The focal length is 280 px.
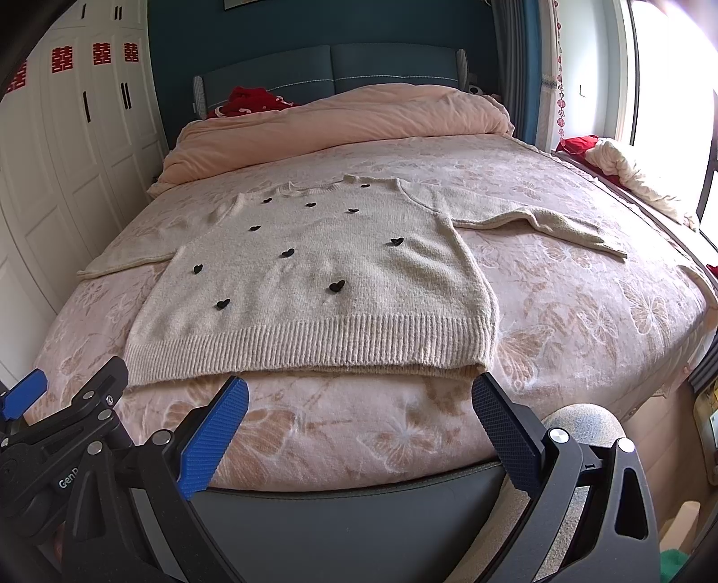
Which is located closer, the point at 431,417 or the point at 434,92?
the point at 431,417

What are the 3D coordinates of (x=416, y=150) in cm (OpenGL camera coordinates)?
(19.9, 54.9, -88.6)

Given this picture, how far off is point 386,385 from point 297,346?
97 millimetres

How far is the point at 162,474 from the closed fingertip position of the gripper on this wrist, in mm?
98

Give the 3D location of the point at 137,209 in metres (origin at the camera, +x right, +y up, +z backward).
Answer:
(-1.483, 0.615, -1.317)

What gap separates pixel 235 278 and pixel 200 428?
0.34 metres

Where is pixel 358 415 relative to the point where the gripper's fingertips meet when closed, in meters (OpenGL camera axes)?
(-0.004, -0.064, -0.101)

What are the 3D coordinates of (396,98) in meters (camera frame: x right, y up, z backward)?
(0.178, 1.030, -1.122)

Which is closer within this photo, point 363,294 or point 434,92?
point 363,294

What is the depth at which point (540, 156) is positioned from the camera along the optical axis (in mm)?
878

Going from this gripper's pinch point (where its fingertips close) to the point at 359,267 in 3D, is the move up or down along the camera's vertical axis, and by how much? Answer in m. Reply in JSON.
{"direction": "up", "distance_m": 0.081}

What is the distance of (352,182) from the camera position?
0.61 metres

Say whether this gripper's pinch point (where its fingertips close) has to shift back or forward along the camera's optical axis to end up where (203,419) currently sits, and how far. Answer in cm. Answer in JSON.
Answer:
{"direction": "back", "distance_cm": 5.4}

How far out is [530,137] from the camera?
1439 millimetres

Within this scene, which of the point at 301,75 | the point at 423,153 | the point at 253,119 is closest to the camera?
the point at 423,153

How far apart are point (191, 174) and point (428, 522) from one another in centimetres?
124.0

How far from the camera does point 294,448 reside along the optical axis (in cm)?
21.2

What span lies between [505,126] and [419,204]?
4.159 ft

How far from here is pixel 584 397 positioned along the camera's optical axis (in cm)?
21.1

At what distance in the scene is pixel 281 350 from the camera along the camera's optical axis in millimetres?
271

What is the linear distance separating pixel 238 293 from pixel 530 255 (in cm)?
44.3

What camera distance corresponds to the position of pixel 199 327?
300mm

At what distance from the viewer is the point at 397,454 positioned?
0.689 ft

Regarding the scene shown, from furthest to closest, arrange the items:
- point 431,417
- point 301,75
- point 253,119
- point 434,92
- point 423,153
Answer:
1. point 301,75
2. point 434,92
3. point 253,119
4. point 423,153
5. point 431,417

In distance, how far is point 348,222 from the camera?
0.46 m

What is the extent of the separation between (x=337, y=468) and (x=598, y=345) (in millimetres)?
330

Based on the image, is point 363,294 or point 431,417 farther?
point 363,294
